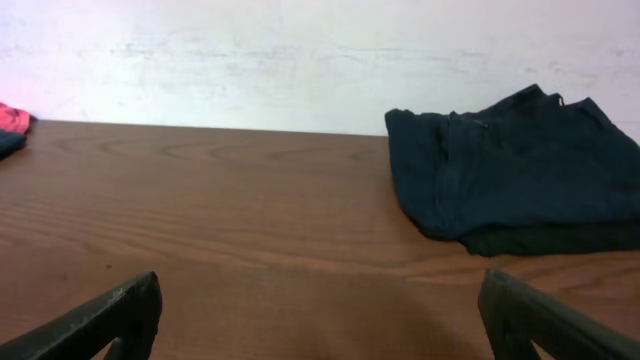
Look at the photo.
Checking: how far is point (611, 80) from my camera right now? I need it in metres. 0.520m.
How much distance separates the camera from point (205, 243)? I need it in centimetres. 35.9cm.
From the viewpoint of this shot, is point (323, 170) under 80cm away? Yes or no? Yes.
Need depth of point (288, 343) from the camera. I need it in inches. 10.2in.
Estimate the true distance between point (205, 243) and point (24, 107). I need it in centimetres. 61.6cm.
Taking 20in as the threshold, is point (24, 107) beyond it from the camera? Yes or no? Yes.
